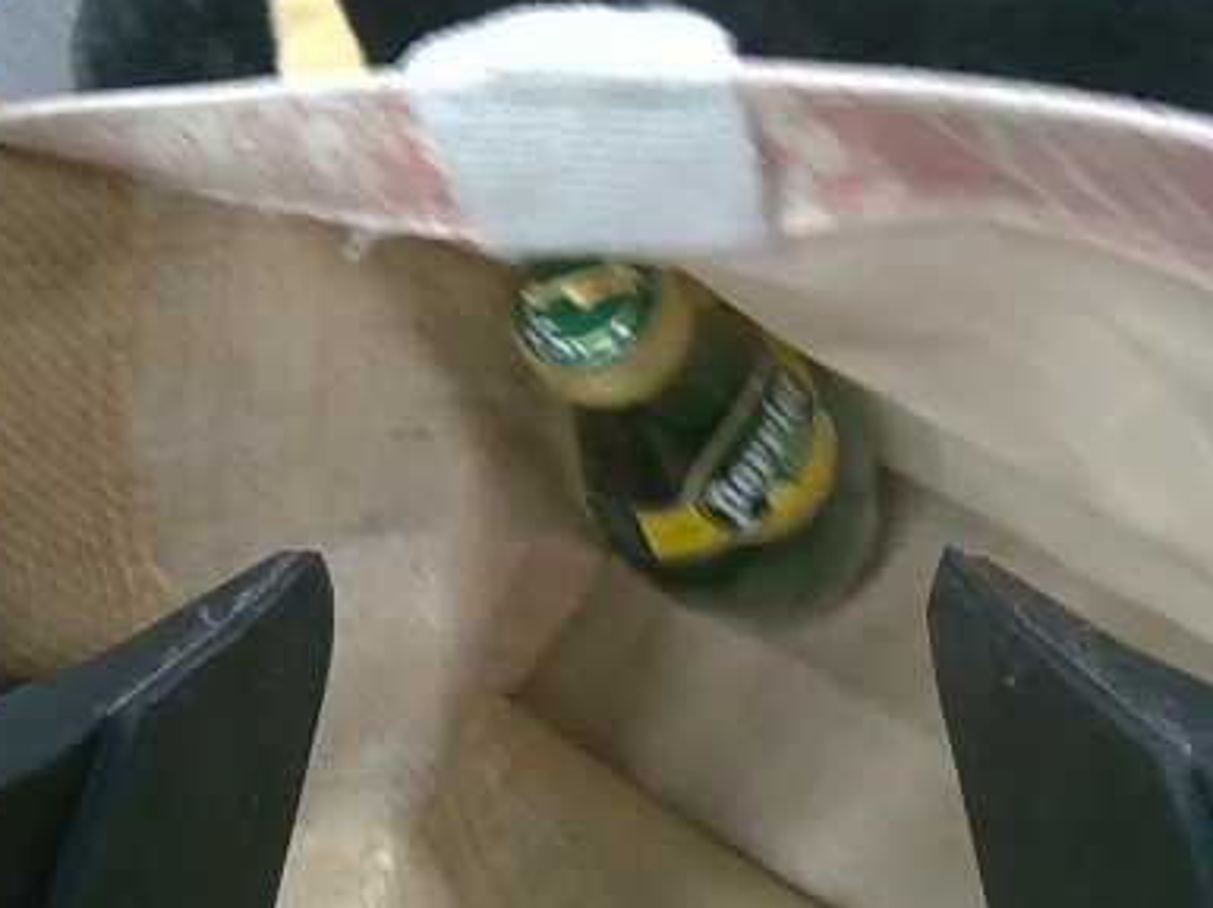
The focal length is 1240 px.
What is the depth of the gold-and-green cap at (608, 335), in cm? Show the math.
True span ≈ 2.8 cm
Endpoints: (518, 335), (691, 335)
Span in pixels = 691 - 518 = 173 px
Depth = focal length × true span / span in pixels = 1240 × 2.8 / 173 = 20.1 cm
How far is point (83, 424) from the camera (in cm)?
17.9
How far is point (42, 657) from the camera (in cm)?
17.7
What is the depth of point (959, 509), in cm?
35.1
